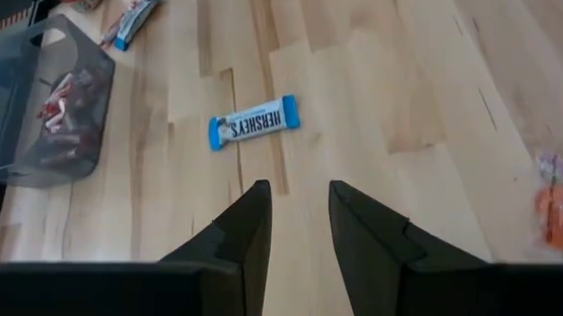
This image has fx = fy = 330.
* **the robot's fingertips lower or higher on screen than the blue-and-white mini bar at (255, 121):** lower
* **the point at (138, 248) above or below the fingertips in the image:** below
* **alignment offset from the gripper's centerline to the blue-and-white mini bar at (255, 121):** 2.6 cm to the left and 3.8 cm down
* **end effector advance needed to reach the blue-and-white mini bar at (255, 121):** 20.3 cm
